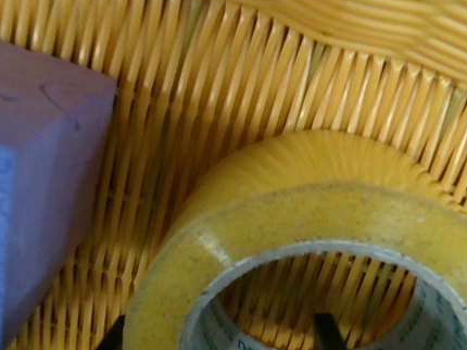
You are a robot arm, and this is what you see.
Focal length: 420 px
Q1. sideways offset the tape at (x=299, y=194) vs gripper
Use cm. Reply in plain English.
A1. The off-center distance of the tape at (x=299, y=194) from the gripper centerline is 2.0 centimeters right.

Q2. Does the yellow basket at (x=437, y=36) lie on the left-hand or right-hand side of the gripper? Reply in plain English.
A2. In this image, the yellow basket at (x=437, y=36) sits on the gripper's right.

